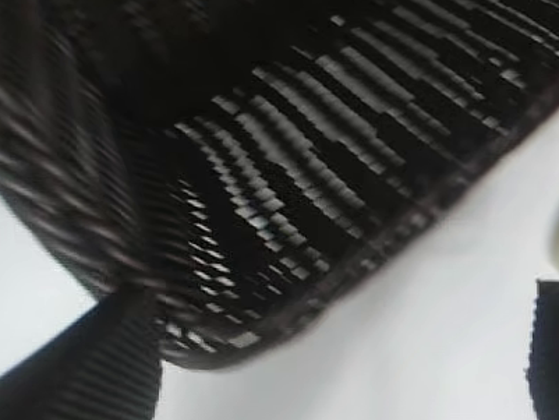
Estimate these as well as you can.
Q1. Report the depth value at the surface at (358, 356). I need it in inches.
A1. About 18.2 inches.

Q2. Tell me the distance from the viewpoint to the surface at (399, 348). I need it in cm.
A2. About 48.0 centimeters.

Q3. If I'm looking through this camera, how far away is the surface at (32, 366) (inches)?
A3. About 3.7 inches.

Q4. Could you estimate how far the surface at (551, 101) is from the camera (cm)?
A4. About 26.9 centimeters.

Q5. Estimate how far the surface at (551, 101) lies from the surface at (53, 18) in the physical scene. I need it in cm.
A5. About 18.7 centimeters.

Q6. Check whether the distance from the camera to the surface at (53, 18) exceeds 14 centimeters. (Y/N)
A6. Y.

